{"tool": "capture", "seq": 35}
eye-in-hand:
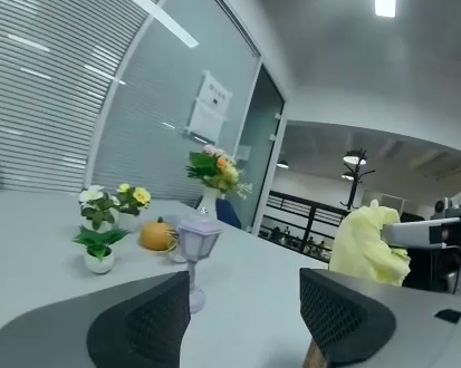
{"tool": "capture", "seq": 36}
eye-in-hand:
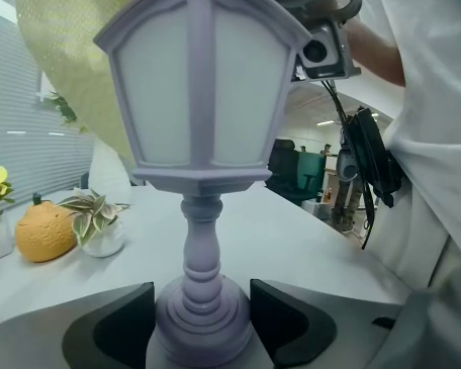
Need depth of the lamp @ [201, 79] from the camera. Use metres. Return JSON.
{"result_m": 0.03}
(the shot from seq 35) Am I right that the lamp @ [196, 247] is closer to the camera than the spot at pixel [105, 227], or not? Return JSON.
{"result": true}
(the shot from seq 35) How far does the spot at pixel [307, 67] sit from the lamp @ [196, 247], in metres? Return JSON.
{"result_m": 3.21}
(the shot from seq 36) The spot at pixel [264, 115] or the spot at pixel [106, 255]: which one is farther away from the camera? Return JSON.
{"result": "spot at pixel [106, 255]"}
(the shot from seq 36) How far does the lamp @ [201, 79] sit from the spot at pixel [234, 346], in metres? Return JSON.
{"result_m": 0.12}
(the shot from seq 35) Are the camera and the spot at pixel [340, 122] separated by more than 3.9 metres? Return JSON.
{"result": false}
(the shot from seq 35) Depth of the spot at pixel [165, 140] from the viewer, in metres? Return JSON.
{"result_m": 1.05}
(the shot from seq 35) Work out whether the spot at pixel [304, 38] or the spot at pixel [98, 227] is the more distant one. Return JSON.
{"result": "spot at pixel [304, 38]"}
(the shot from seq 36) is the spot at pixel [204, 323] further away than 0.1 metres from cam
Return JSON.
{"result": false}
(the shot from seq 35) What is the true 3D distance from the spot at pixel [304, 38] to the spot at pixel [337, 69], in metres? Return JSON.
{"result_m": 0.72}
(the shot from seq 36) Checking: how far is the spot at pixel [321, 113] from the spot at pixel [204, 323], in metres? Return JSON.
{"result_m": 4.33}
